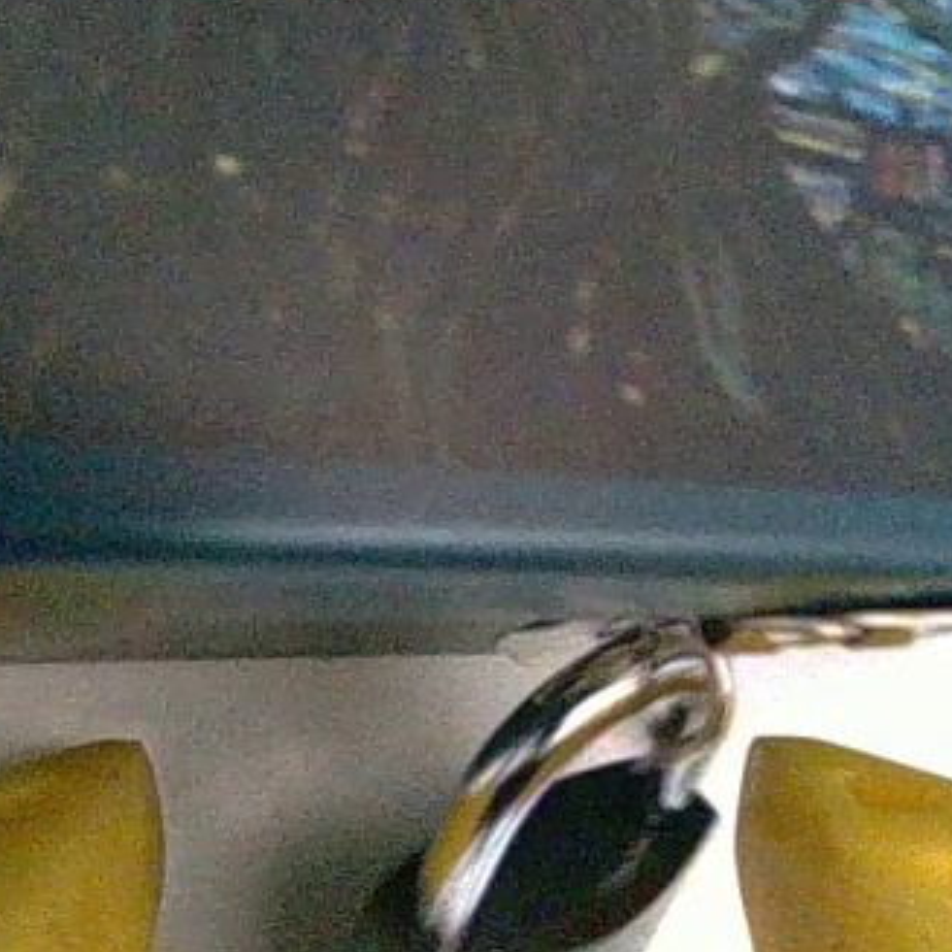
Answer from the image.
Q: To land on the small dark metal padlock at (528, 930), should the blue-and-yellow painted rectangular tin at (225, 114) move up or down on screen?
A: down
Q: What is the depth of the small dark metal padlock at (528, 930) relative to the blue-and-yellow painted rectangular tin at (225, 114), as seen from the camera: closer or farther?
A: farther
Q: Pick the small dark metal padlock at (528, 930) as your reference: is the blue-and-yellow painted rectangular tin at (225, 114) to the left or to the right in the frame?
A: left
